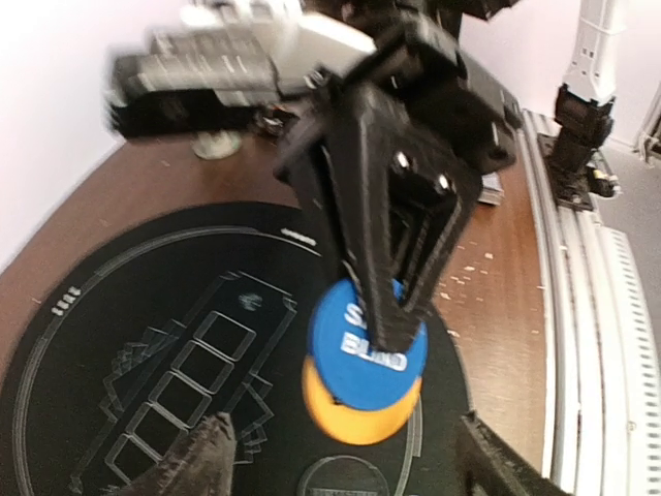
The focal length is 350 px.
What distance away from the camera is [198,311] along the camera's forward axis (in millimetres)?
312

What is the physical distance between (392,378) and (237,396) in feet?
0.63

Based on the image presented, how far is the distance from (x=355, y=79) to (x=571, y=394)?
310 mm

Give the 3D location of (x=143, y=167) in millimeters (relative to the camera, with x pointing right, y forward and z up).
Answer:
(-314, 480, 144)

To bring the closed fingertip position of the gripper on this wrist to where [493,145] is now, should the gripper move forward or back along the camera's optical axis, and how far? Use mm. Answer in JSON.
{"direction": "forward", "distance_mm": 24}

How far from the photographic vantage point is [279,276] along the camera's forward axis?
339mm

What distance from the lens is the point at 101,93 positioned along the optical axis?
1.551ft

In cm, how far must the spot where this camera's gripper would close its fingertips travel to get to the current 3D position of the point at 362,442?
1.9

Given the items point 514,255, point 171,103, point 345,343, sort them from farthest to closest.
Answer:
point 514,255 → point 345,343 → point 171,103

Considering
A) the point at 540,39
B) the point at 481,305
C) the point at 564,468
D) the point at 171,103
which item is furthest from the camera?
the point at 540,39

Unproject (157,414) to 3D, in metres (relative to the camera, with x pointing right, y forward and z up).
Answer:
(-0.154, 0.245, -0.131)

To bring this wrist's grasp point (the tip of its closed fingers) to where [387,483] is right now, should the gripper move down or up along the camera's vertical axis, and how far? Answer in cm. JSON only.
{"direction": "down", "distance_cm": 11.2}

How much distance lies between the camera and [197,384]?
0.871 feet

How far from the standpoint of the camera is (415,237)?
13.3 centimetres

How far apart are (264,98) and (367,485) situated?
24.8cm

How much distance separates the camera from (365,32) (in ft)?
0.44

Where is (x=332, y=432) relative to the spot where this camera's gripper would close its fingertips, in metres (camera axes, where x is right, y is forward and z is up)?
(-0.004, 0.011, -0.004)

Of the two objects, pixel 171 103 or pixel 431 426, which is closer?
pixel 171 103

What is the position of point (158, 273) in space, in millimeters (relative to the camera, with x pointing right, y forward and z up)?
(-197, 342, -16)

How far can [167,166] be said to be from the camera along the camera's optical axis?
18.78 inches

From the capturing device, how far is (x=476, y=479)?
60 millimetres

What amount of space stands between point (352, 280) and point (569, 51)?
2.330 feet

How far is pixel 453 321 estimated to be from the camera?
308mm

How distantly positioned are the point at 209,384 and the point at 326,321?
0.691 feet

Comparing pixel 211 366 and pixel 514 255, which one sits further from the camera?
pixel 514 255

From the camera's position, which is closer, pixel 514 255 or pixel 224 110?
pixel 224 110

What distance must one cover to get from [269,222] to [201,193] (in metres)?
0.12
